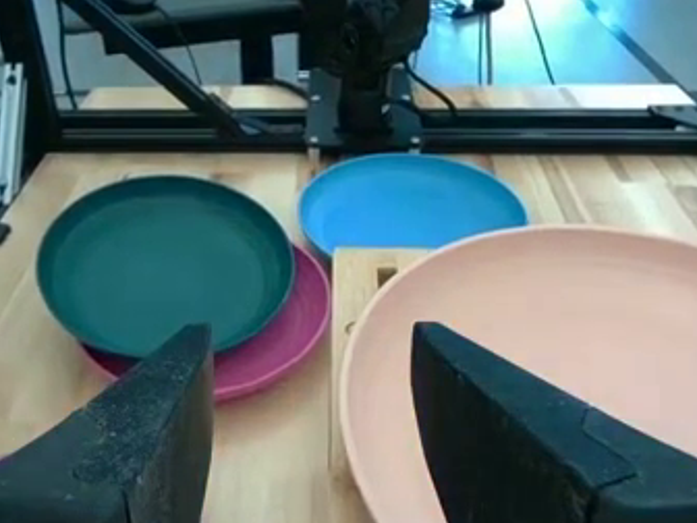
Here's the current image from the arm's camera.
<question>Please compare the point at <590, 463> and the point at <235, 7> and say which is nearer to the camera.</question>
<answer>The point at <590, 463>.</answer>
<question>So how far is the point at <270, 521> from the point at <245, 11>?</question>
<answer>Roughly 78.7 cm.</answer>
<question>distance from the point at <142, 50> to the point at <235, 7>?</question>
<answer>Roughly 34.7 cm.</answer>
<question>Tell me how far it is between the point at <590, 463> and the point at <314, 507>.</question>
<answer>Roughly 36.6 cm.</answer>
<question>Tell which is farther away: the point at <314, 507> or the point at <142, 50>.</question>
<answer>The point at <142, 50>.</answer>
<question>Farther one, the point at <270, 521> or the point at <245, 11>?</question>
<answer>The point at <245, 11>.</answer>
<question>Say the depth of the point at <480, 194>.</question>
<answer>Roughly 64.2 cm.</answer>
